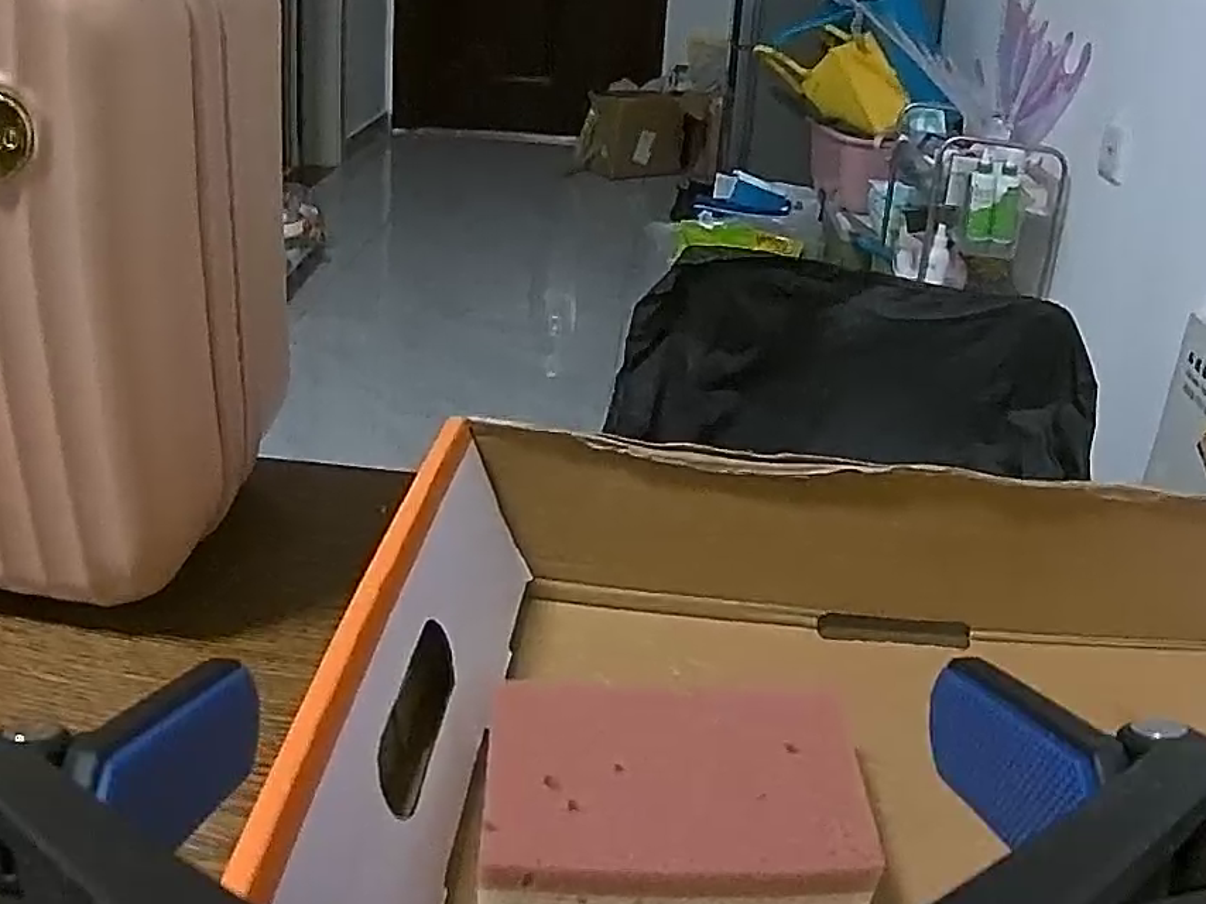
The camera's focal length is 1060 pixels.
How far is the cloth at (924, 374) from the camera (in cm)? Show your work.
True size ≈ 49.3 cm
Edges: (627, 340), (1095, 394)
Size in pixels = √((1095 − 627)² + (394 − 340)²) = 471 px
Distance from the camera = focal length × true size ÷ size in pixels = 1060 × 49.3 ÷ 471 = 111.0 cm
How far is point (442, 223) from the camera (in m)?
3.33
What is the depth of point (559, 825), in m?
0.24
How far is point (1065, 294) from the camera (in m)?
1.74
